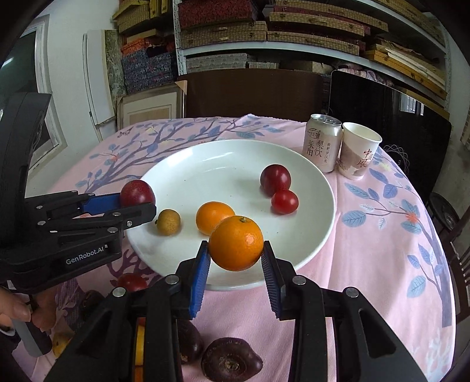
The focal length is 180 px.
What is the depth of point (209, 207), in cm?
18.1
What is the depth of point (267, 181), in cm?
22.5
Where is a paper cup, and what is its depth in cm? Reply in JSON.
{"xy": [361, 141], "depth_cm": 21.2}
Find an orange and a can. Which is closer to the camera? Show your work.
Orange: at (235, 241), depth ≈ 10.4 cm
Can: at (323, 132), depth ≈ 23.9 cm
Comparison: 10.4 < 23.9
Answer: orange
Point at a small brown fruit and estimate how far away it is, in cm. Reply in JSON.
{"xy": [169, 222], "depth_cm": 18.2}
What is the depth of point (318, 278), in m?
0.155
